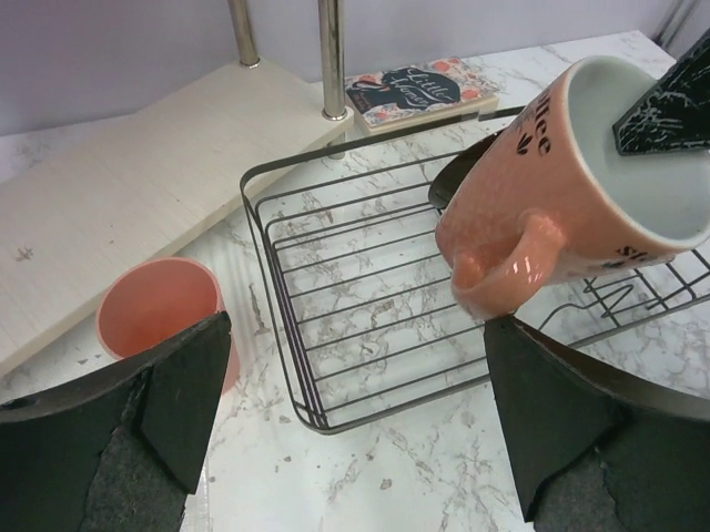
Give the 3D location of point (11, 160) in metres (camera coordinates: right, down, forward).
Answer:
(-0.457, -0.141, 0.562)

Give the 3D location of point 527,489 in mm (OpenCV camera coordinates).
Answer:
(43, 57, 111)

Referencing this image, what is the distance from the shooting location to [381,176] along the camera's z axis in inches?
22.03

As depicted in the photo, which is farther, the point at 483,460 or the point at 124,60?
the point at 124,60

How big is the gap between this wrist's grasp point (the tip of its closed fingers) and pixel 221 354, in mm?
45

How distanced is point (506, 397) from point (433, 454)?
0.28 m

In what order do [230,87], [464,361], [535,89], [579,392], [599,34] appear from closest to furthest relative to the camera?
[579,392], [464,361], [230,87], [535,89], [599,34]

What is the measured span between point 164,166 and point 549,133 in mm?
445

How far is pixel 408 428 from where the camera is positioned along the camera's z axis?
0.39 m

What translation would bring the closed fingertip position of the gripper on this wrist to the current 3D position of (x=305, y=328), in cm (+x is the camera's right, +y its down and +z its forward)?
(-5.5, 4.3, 29.1)

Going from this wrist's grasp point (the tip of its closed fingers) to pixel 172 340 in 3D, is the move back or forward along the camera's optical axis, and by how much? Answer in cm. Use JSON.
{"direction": "back", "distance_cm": 3.5}

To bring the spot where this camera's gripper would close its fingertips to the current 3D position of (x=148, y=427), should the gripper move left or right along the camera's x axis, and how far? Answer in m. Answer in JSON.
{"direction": "left", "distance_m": 0.044}

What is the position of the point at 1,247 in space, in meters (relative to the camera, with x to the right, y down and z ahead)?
(-0.342, -0.019, 0.409)

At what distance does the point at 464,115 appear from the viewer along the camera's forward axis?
0.45 m

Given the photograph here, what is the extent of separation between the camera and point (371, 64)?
0.68 meters

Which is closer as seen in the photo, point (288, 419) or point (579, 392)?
point (579, 392)

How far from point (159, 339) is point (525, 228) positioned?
1.114 feet

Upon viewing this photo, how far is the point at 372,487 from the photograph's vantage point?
36.2cm

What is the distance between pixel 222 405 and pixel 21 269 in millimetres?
223

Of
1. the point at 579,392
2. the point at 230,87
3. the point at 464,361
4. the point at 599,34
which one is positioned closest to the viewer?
the point at 579,392

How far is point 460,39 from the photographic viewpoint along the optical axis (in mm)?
690

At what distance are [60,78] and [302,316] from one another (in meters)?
0.45

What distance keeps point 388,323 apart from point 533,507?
1.111 ft

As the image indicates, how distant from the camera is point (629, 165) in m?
0.16

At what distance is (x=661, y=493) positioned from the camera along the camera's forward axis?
63 mm

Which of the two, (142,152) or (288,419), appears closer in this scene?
(288,419)

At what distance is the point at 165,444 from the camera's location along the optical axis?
100 mm
